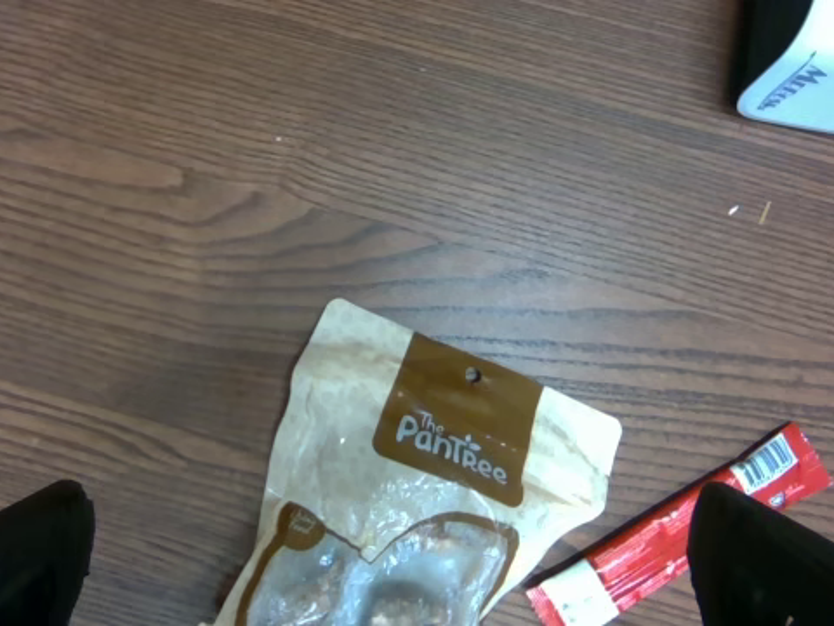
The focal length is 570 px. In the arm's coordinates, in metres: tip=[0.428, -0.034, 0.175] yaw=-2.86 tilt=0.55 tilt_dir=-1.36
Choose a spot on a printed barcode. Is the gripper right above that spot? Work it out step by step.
Printed barcode: at (770, 461)
Spot straight below the gripper: (367, 423)
Error right in the picture ≈ 0.198 m
Error up in the picture ≈ -0.020 m
Picture right, in the arm's axes = (cos(yaw), sin(yaw)) = (cos(-2.86), sin(-2.86)) = (-0.961, -0.278)
Picture up, in the arm's axes = (-sin(yaw), cos(yaw)) = (0.278, -0.961)
Move = error right × picture right + error up × picture up = 0.198 × (-0.961, -0.278) + (-0.020) × (0.278, -0.961) = (-0.196, -0.036) m
Target = tip + move = (0.428, -0.034) + (-0.196, -0.036) = (0.232, -0.070) m
Length of the move = √((-0.196)² + (-0.036)²) = 0.199 m
Lined up (within 0.02 m)? 0.199 ≥ 0.02, so no
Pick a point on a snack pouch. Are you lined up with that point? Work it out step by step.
Snack pouch: at (442, 461)
Spot straight below the gripper: (367, 423)
Error right in the picture ≈ 0.032 m
Error up in the picture ≈ -0.015 m
Picture right, in the arm's axes = (cos(yaw), sin(yaw)) = (cos(-2.86), sin(-2.86)) = (-0.961, -0.278)
Picture up, in the arm's axes = (-sin(yaw), cos(yaw)) = (0.278, -0.961)
Move = error right × picture right + error up × picture up = 0.032 × (-0.961, -0.278) + (-0.015) × (0.278, -0.961) = (-0.035, 0.006) m
Target = tip + move = (0.428, -0.034) + (-0.035, 0.006) = (0.393, -0.028) m
Length of the move = √((-0.035)² + 0.006²) = 0.036 m
Lined up (within 0.02 m)? 0.036 ≥ 0.02, so no
